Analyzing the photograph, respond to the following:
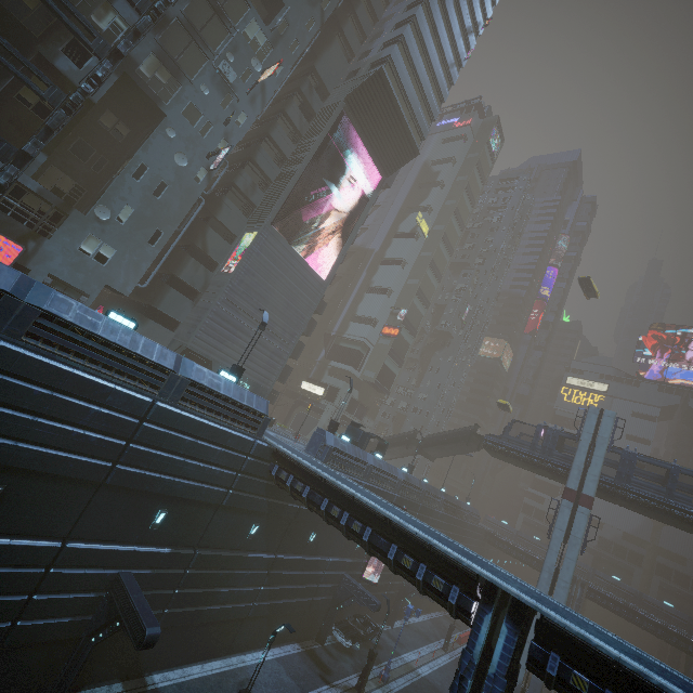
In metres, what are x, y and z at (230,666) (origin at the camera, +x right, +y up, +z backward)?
(-6.66, -18.30, -19.81)

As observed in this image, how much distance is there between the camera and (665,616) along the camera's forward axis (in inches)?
2012

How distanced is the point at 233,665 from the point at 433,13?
57.3 metres

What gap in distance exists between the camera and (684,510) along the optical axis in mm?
27078

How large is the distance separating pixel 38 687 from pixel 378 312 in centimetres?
5039

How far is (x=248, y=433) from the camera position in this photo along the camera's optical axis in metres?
18.9

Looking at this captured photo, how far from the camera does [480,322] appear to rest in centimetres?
7594

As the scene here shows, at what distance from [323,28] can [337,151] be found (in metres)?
20.3

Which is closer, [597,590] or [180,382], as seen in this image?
[180,382]

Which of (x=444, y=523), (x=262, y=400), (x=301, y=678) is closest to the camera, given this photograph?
(x=262, y=400)

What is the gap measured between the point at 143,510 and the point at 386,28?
4744cm

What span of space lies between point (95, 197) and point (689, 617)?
87.1 metres

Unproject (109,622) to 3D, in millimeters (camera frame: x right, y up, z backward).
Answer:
(-9421, -10973, -13797)

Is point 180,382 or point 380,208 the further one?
point 380,208

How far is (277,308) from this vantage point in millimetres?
31844

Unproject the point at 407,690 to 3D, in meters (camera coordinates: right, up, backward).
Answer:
(4.57, -25.69, -25.89)

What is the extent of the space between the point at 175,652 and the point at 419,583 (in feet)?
46.5

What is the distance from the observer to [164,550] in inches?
636

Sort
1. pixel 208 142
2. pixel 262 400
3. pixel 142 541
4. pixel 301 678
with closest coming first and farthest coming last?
pixel 142 541, pixel 262 400, pixel 301 678, pixel 208 142

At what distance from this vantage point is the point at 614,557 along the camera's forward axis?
246 feet

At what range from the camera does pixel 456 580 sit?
12.6 metres

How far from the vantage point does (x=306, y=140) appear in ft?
108

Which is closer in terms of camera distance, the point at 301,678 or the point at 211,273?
the point at 301,678
